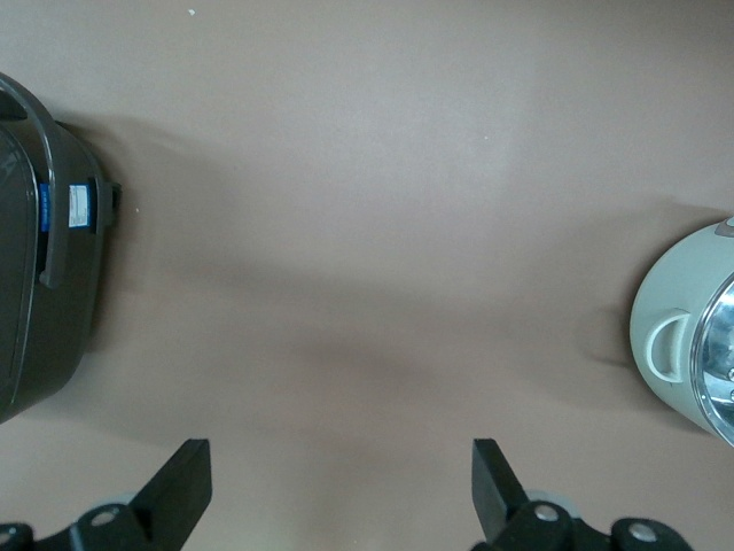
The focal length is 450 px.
Under 250 millimeters from the camera, the spot at (44,25)?
no
Depth estimate for the spot at (453,21), please.
about 506 millimeters
Estimate depth: the spot at (482,502).
about 134 millimeters
Estimate the distance between the camera and the spot at (361,220).
about 551 millimeters
Compute the depth of the spot at (294,204) in camera coordinates.
about 553 millimeters
Estimate the distance between the camera and the spot at (555,372).
about 571 millimeters
